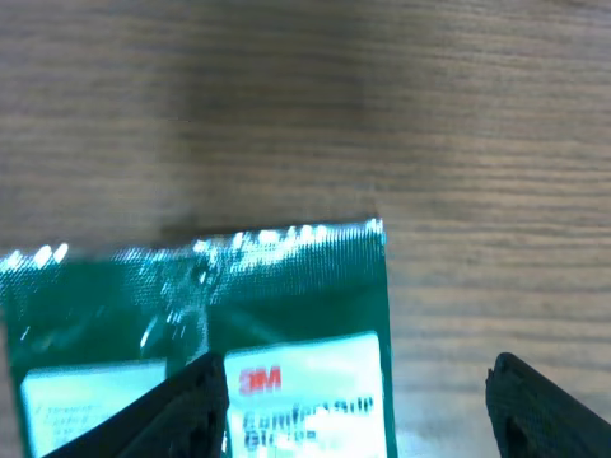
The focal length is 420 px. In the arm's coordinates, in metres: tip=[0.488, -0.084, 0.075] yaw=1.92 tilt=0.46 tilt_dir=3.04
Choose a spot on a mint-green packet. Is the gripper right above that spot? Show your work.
Mint-green packet: pixel (267, 297)
Spot straight below the gripper: (317, 309)
Error right in the picture ≈ -0.019 m
Error up in the picture ≈ 0.005 m
Picture right, in the arm's axes = (cos(yaw), sin(yaw)) = (cos(1.92), sin(1.92)) = (-0.342, 0.940)
Picture up, in the arm's axes = (-sin(yaw), cos(yaw)) = (-0.940, -0.342)
Move = error right × picture right + error up × picture up = -0.019 × (-0.342, 0.940) + 0.005 × (-0.940, -0.342) = (0.002, -0.020) m
Goal = tip + move = (0.488, -0.084) + (0.002, -0.020) = (0.490, -0.104) m
Length of the move = √(0.002² + (-0.020)²) = 0.02010 m
Lined up (within 0.02 m)? 0.02010 ≥ 0.02, so no
